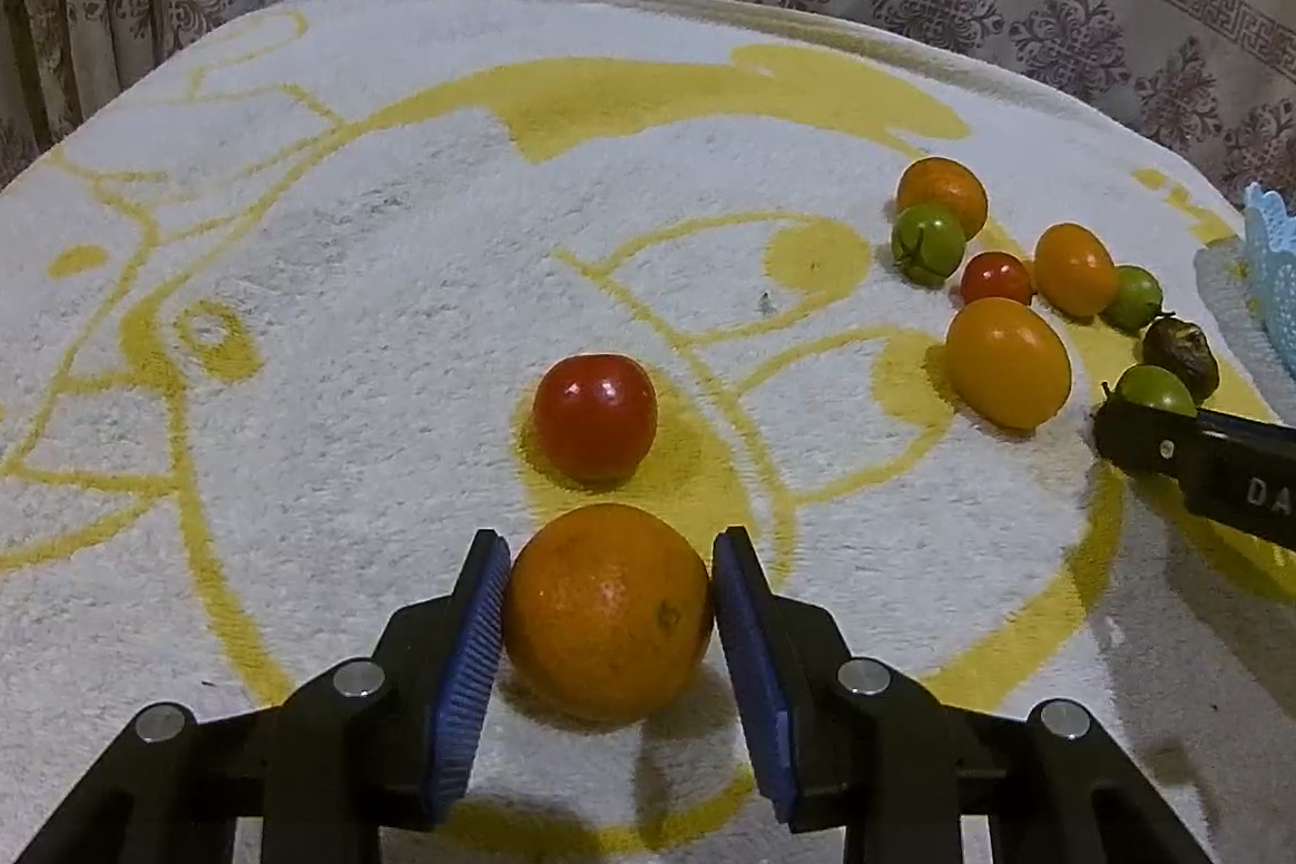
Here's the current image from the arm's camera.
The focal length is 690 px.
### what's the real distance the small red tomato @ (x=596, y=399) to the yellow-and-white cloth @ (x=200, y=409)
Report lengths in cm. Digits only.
10.2

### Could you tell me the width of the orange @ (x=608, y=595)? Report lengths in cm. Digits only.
3.5

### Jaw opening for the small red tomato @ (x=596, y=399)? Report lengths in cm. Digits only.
2.8

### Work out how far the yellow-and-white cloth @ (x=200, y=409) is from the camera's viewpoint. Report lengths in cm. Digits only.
15.3

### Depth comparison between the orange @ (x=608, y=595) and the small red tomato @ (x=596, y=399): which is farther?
small red tomato

